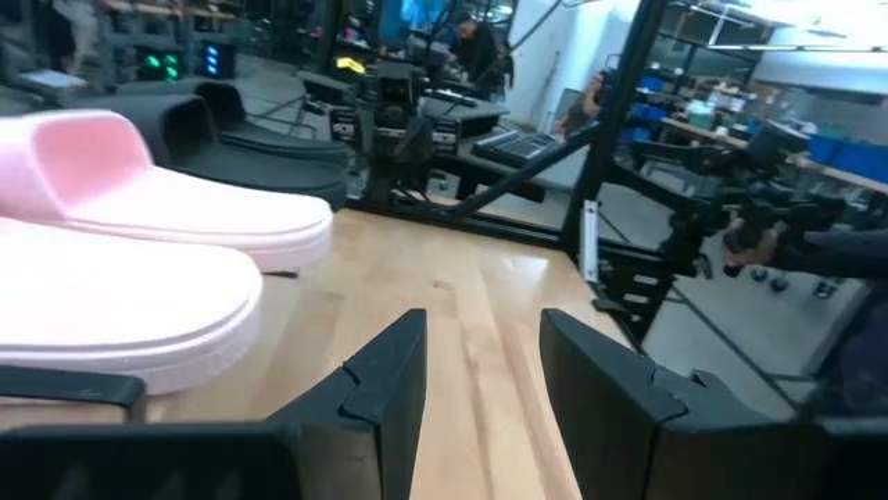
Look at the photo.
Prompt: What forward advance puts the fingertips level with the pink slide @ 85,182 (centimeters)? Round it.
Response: Projected onto the approach axis, the distance from the fingertips to the pink slide @ 85,182 comes to 13 cm.

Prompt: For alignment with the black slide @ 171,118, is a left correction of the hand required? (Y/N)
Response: Y.

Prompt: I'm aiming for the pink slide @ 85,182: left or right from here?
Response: To grasp the pink slide @ 85,182, the jaws have to slide left.

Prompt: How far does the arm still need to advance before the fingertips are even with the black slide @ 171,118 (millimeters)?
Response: In the pointing direction, the distance still to close between the jaws and the black slide @ 171,118 is 221 mm.

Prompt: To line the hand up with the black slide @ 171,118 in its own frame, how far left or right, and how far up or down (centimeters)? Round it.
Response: Aligning the claw with the black slide @ 171,118 in the end effector's frame takes 20 cm left and 4 cm up.

